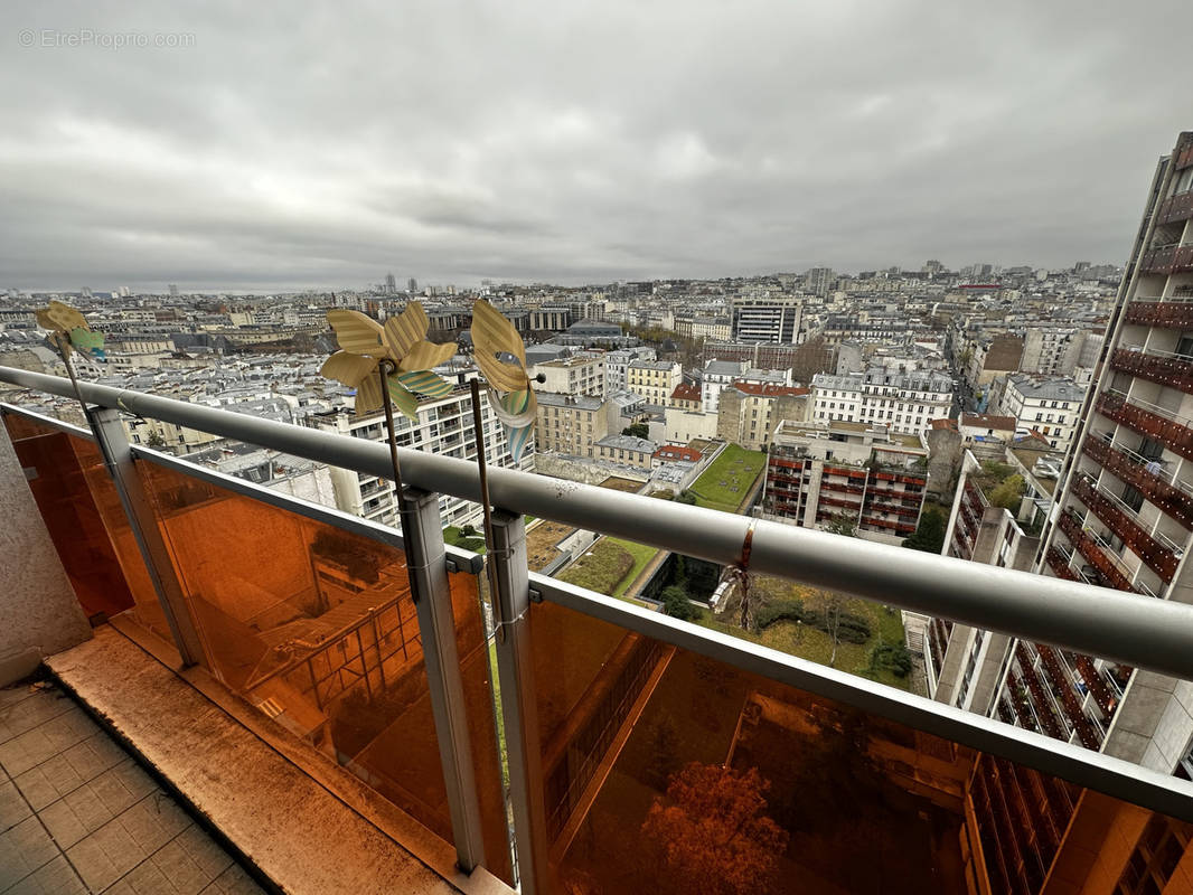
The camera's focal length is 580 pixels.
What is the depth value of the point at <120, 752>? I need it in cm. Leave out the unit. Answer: 180.2
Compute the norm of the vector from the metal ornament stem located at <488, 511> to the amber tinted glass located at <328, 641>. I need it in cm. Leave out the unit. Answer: 79.5
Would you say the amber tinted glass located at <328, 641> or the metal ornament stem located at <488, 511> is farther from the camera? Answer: amber tinted glass
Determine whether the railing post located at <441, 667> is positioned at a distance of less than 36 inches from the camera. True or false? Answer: false
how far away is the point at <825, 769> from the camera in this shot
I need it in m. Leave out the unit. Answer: 0.969
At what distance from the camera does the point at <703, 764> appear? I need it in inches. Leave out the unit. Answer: 42.0
